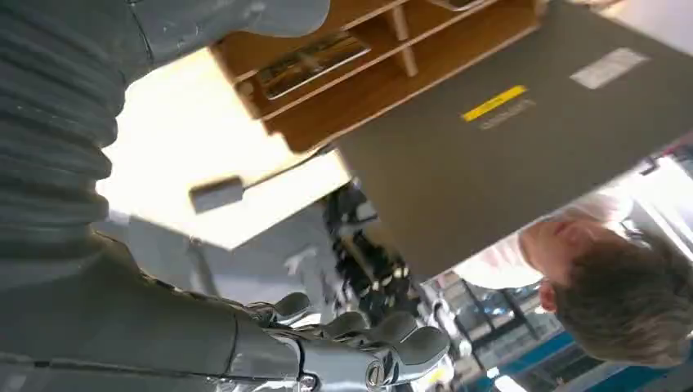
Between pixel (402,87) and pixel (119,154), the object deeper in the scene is pixel (119,154).
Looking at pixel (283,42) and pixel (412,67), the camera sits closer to pixel (283,42).
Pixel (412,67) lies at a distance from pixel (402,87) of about 0.015 m.
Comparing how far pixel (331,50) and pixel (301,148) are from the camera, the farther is pixel (301,148).
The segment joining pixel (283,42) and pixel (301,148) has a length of 0.066 m.
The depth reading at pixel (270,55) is 0.197 m.
